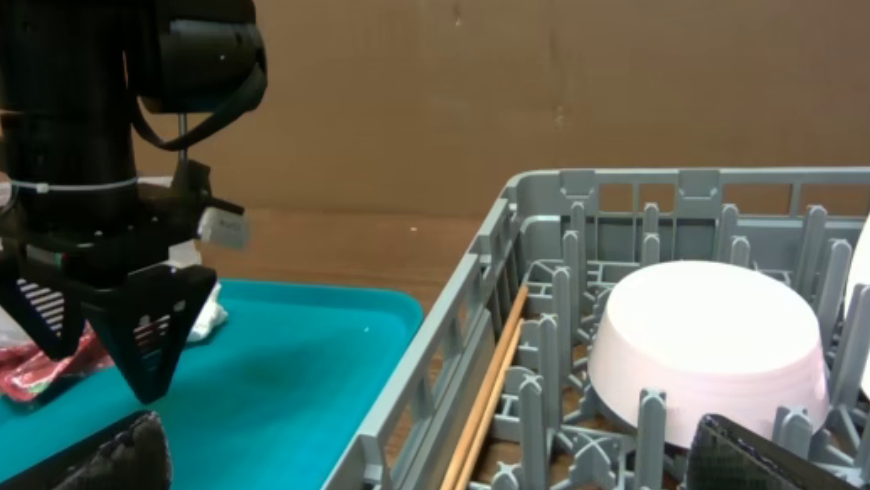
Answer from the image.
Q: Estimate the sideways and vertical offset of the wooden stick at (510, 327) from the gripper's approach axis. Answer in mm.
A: Right 60 mm / down 150 mm.
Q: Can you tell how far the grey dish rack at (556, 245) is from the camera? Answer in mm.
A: 482 mm.
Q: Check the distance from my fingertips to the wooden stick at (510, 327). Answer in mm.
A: 309 mm.
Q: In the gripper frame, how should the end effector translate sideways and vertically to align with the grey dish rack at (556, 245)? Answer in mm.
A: Right 112 mm / down 131 mm.
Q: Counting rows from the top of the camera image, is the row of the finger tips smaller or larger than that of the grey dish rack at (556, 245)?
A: Larger.
